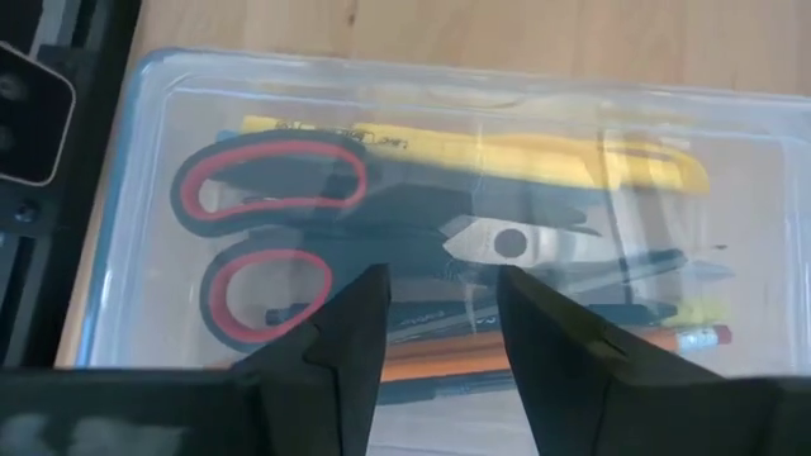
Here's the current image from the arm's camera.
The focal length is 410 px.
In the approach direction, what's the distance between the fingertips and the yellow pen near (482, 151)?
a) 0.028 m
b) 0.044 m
b
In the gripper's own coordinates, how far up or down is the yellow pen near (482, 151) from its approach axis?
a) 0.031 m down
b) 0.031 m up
b
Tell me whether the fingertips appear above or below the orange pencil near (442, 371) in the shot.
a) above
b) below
a
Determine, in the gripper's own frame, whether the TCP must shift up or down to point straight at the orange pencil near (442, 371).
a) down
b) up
a
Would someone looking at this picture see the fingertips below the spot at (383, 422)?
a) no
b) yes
a
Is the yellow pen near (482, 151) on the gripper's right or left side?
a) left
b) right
b
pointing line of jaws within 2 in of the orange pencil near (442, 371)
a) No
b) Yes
b
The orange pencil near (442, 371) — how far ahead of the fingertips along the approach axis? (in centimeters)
1.1 cm
